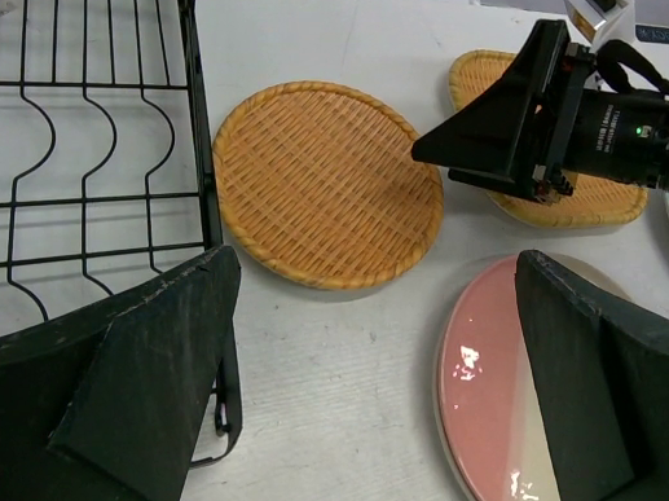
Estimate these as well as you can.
Relative to the pink plate seen at <489, 421>, is the camera's pointing error a leftward one?
yes
Suppose you trimmed away the right half of the picture. Would most of the pink plate seen at <489, 421> remain?
no
